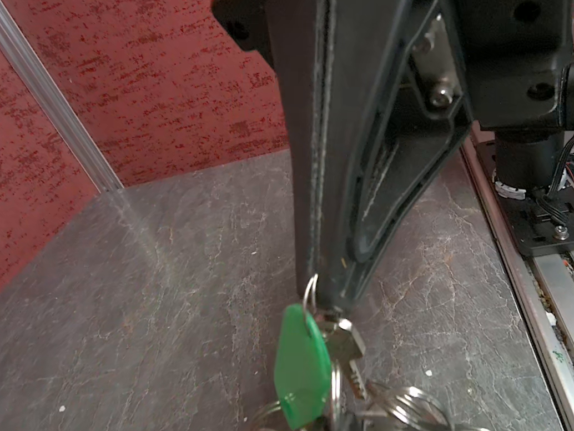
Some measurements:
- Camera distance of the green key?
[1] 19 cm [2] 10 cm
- 2
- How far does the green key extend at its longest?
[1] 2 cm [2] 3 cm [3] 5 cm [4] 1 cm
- 2
